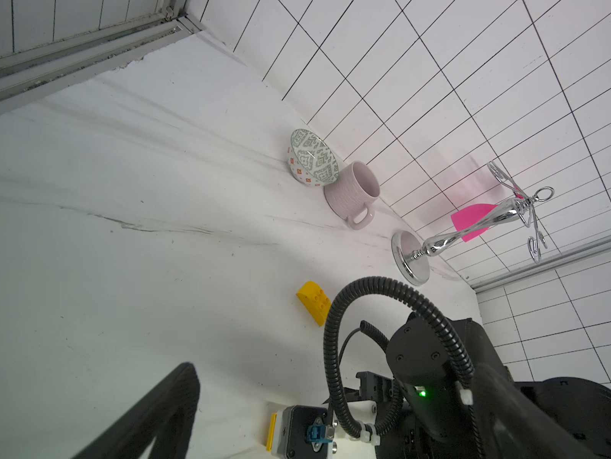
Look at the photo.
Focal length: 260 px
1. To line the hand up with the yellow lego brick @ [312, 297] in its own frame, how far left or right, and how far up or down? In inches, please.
Aligning the claw with the yellow lego brick @ [312, 297] in the gripper frame takes 1.4 in to the left and 7.0 in down.
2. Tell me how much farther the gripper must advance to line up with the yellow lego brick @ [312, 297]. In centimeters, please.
Close to 24.8 cm.
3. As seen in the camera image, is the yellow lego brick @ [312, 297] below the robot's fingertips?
No.
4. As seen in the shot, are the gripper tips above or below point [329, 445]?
The gripper tips appear above point [329, 445] in the shot.
